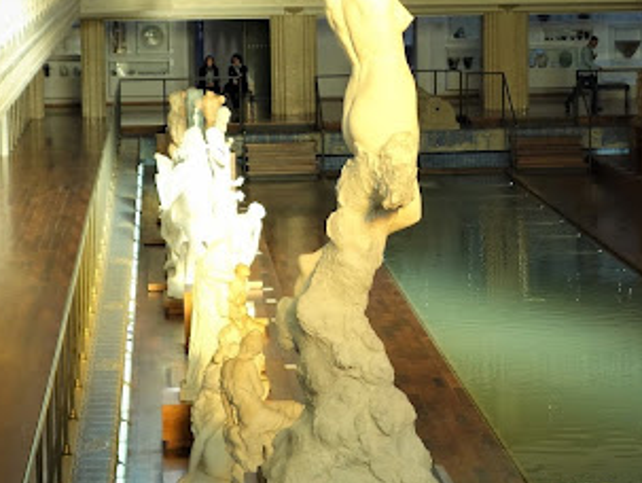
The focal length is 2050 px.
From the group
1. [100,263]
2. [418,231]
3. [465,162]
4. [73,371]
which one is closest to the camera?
[73,371]

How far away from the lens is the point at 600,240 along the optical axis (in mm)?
26757

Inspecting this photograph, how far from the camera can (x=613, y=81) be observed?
41624mm

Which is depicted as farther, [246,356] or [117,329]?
[117,329]

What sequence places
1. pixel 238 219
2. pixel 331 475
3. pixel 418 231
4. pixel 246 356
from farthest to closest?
pixel 418 231 → pixel 238 219 → pixel 246 356 → pixel 331 475

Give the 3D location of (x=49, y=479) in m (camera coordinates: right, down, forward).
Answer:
(-1.48, 1.30, 11.29)

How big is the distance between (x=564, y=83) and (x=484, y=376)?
896 inches

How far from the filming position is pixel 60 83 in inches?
1555

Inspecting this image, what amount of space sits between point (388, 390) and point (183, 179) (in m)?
11.2

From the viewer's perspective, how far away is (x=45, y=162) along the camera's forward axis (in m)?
27.5

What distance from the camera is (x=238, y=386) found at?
11514mm

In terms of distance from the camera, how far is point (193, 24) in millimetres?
40458

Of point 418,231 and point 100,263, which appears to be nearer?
point 100,263

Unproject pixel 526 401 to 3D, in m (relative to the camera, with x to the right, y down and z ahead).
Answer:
(1.89, 1.47, 18.84)

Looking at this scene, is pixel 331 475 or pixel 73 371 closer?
pixel 331 475

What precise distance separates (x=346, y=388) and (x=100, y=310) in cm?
1182

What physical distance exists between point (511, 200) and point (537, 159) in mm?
2815

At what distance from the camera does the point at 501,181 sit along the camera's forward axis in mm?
33420

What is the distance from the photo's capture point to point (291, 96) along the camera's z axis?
121ft

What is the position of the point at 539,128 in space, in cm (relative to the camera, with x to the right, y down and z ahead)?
(375, -195, 3507)

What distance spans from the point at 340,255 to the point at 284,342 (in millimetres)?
580

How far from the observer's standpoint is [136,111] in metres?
39.3

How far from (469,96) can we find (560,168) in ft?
21.2
